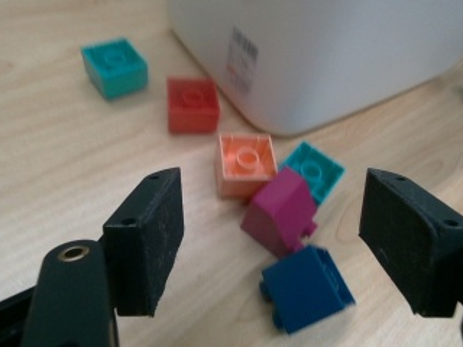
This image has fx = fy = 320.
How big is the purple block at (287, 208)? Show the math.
Real size ≈ 4.0 cm
Opposite edges: (261, 242), (307, 185)
Apparent size = √((307 - 261)² + (242 - 185)²) = 73 px
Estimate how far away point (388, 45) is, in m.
0.184
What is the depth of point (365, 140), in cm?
24.3
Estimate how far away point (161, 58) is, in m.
0.249
